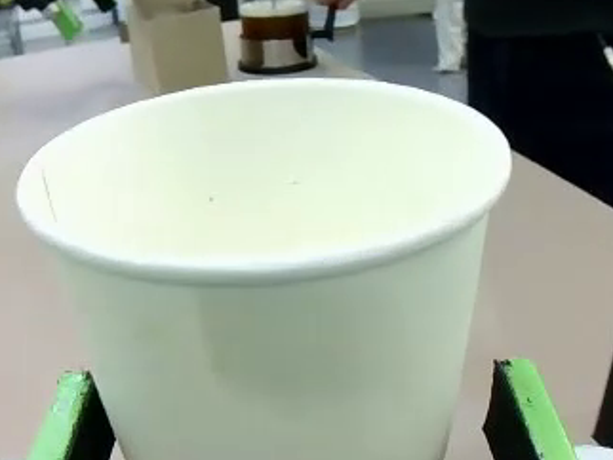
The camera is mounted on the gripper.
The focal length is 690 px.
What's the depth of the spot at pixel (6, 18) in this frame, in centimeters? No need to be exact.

The depth is 240 centimeters.

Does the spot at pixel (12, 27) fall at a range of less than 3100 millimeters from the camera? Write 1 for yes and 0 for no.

1

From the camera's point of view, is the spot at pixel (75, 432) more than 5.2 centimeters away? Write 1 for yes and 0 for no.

1

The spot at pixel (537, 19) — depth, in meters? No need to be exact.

0.58 meters from the camera.

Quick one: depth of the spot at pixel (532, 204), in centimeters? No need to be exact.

I'd estimate 47 centimeters.

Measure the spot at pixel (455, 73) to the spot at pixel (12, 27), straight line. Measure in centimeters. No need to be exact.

That's roughly 262 centimeters.

